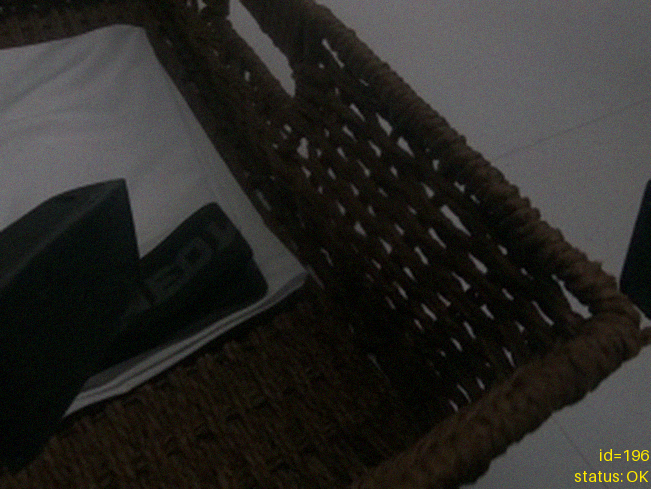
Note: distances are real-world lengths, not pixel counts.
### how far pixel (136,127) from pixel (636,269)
24.7 cm.

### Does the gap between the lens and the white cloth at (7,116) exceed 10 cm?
Yes.

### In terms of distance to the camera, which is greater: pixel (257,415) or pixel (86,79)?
Pixel (86,79).

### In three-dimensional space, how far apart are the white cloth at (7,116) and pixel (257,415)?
20.1 cm.

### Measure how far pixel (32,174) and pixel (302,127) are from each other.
13.6 cm.

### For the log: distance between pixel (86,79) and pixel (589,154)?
32.2 cm.

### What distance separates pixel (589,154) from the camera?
33.0 cm.

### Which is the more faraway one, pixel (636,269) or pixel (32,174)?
Pixel (32,174).

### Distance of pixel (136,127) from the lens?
26.4 cm.

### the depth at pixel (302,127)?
20.6 cm.

